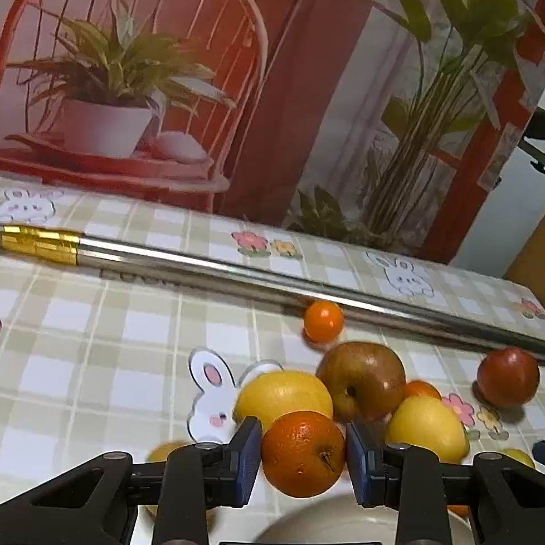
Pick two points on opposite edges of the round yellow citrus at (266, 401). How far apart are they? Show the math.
Physical span ≈ 5.9 cm
Endpoints: (233, 409), (326, 389)
Apparent span = √((326 − 233)² + (409 − 389)²) = 95 px
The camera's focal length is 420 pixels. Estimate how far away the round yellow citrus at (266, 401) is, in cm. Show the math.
Distance from the camera = focal length × physical span ÷ apparent span = 420 × 5.9 ÷ 95 = 26.1 cm
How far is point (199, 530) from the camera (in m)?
0.067
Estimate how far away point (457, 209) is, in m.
0.765
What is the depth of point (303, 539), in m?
0.216
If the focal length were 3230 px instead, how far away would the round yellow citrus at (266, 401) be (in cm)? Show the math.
Distance from the camera = focal length × physical span ÷ apparent span = 3230 × 5.9 ÷ 95 = 200.6 cm
